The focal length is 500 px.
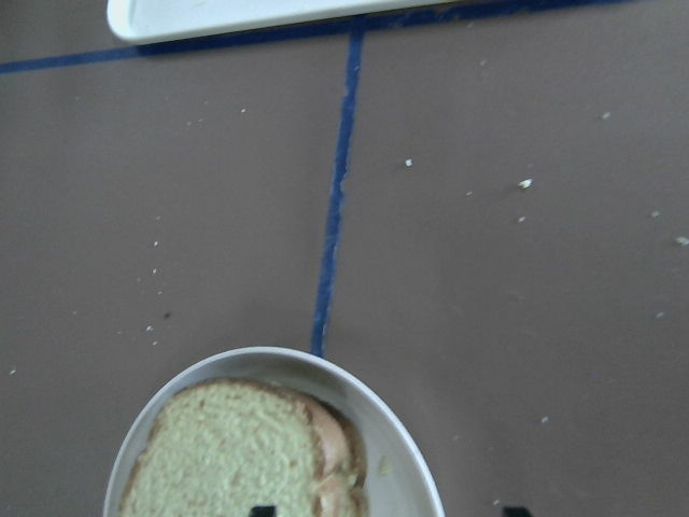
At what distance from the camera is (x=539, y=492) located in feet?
0.791

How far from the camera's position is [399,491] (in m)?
0.251

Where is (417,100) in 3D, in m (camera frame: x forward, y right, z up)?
(0.296, 0.042, 0.093)

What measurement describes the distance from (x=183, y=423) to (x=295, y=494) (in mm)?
71

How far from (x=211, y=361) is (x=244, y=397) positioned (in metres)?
0.044

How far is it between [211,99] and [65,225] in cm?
14.9

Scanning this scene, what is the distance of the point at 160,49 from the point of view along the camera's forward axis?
37.4 cm

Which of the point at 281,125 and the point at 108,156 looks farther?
the point at 108,156

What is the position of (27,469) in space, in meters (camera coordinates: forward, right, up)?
(0.349, -0.225, -0.150)

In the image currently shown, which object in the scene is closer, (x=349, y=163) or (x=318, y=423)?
(x=318, y=423)

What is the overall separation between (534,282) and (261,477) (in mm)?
165

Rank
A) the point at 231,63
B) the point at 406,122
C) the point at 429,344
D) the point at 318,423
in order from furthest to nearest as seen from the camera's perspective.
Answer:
the point at 231,63 > the point at 406,122 > the point at 429,344 > the point at 318,423

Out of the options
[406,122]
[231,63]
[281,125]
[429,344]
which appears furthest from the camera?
[231,63]

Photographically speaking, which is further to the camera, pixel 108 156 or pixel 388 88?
pixel 108 156

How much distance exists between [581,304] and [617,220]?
4.6 cm

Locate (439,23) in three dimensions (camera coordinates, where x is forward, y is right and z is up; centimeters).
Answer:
(29.9, 5.6, 14.1)

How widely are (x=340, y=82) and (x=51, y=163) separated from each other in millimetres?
245

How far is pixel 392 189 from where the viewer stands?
0.958 feet

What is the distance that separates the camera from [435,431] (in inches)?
10.30

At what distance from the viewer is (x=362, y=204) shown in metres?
0.297

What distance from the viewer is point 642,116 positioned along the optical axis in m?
0.253

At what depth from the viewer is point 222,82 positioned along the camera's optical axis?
348mm

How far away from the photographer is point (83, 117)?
1.279 ft
